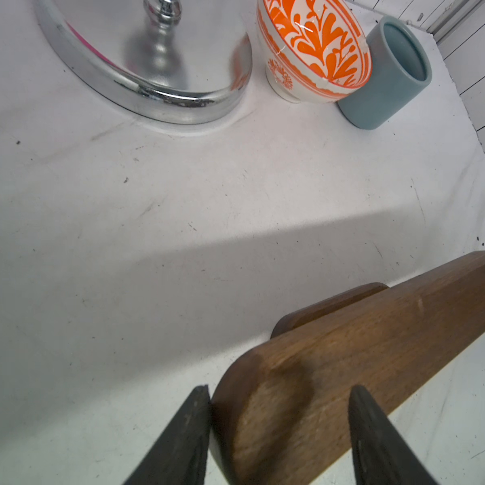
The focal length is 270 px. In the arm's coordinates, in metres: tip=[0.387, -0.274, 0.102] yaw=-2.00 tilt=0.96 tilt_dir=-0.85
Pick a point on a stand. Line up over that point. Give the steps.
Stand: at (376, 336)
Going straight down, the gripper lands at: (274, 397)
Offset right in the image ≈ 0.051 m
Offset up in the image ≈ 0.020 m
Image right, in the arm's axes = (cos(yaw), sin(yaw)) = (cos(-2.00), sin(-2.00)) = (-0.416, -0.909)
Image up, in the arm's axes = (-sin(yaw), cos(yaw)) = (0.909, -0.416)
Move = offset right × image right + offset up × image up = 0.051 × (-0.416, -0.909) + 0.020 × (0.909, -0.416) = (-0.003, -0.055) m
Target = tip + move = (0.387, -0.274) + (-0.003, -0.055) = (0.384, -0.329) m
Length of the move = √((-0.003)² + (-0.055)²) = 0.055 m
Lined up before moving (within 0.02 m)? 0.055 ≥ 0.02, so no
